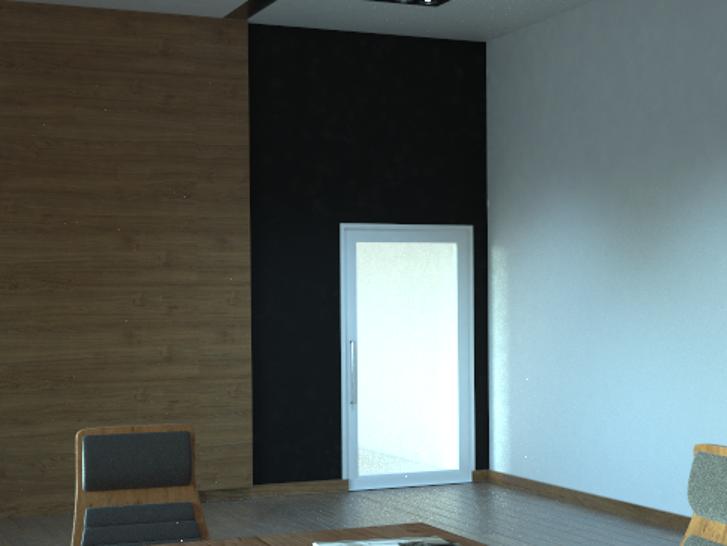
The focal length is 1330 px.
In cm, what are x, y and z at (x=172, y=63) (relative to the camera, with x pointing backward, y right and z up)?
(-1009, -144, 157)

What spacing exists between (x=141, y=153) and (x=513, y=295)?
319 centimetres

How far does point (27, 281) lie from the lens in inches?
379

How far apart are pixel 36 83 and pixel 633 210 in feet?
14.3

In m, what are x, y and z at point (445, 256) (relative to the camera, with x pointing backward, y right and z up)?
(-11.08, 0.68, 0.14)

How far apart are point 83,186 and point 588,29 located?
389 cm

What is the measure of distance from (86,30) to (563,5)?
3522mm

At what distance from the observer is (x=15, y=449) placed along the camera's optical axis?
31.4ft

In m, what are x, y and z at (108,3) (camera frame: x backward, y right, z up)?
(-9.76, -1.85, 1.95)

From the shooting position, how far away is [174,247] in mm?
10061

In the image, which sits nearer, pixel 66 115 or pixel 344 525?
pixel 344 525

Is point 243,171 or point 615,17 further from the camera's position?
point 243,171

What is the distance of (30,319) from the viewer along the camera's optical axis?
379 inches

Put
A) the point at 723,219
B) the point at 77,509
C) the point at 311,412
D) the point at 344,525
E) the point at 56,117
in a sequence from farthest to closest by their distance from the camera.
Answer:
1. the point at 311,412
2. the point at 56,117
3. the point at 344,525
4. the point at 723,219
5. the point at 77,509

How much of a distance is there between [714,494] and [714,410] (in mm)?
4987

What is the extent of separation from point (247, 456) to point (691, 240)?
3.82m

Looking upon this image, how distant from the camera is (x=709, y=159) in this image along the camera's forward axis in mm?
8451

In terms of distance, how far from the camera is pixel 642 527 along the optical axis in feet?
28.8

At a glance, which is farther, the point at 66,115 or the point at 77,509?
the point at 66,115

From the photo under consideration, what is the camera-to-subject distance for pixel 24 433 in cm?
960

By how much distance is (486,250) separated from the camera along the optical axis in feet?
36.8

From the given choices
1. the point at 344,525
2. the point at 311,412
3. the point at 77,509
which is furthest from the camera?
the point at 311,412

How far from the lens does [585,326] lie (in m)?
9.79
